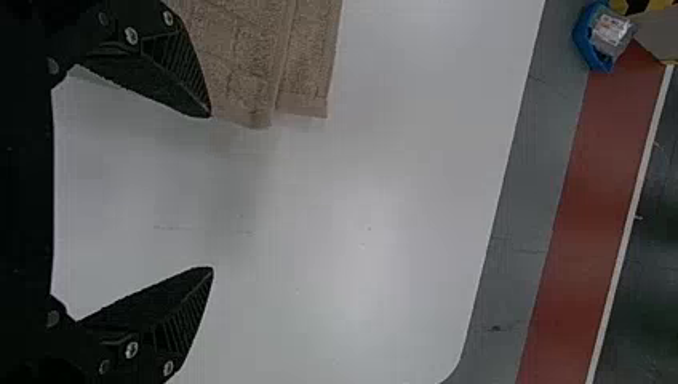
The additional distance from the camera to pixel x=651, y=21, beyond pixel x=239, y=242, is 1.58 metres.
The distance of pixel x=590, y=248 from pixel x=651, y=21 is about 1.29 metres.
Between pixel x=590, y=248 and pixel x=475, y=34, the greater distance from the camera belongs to pixel x=590, y=248.
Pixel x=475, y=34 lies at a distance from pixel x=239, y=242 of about 0.28 metres.
